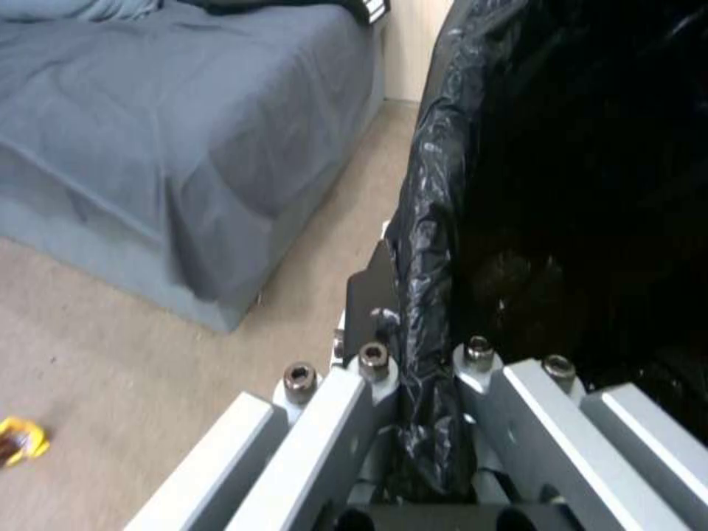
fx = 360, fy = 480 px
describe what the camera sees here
Metal gripper fingers are gripping or straddling the edge of a black plastic bag liner, with a grey-covered bed and a yellow wrapper on the floor to the left.
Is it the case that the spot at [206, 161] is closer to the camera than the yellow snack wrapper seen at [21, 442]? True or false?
True
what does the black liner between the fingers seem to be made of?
Thin, shiny plastic
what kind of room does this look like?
It looks like a bedroom with a beige floor.
